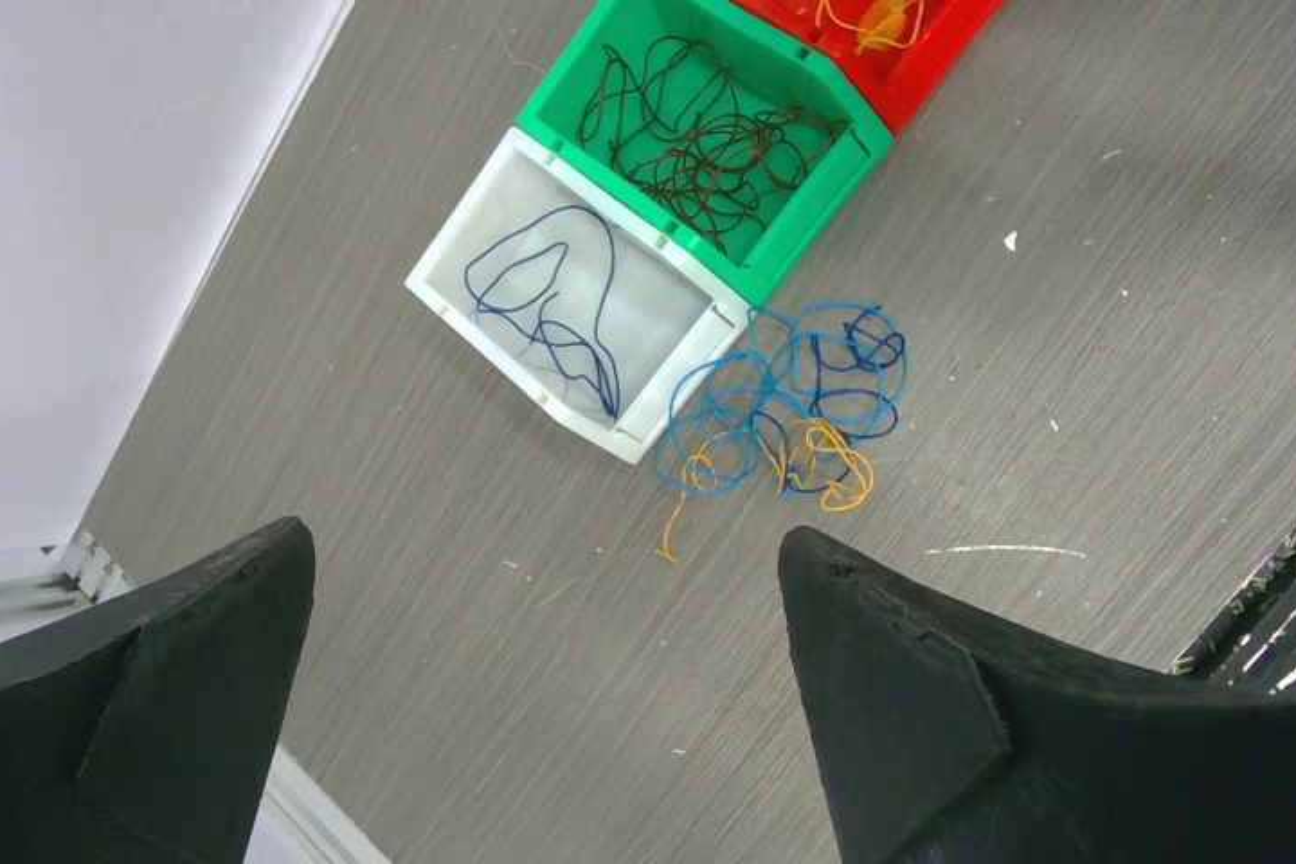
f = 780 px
From the camera's view, to reach the red plastic bin at pixel <891, 40>, which way must the white bin at pixel <675, 315> travel horizontally?
Right
In screen terms, is the white bin at pixel <675, 315> up or down from the red plastic bin at pixel <891, 40>?
Down
Is the white bin at pixel <675, 315> under 5 cm wide? (Y/N)
N
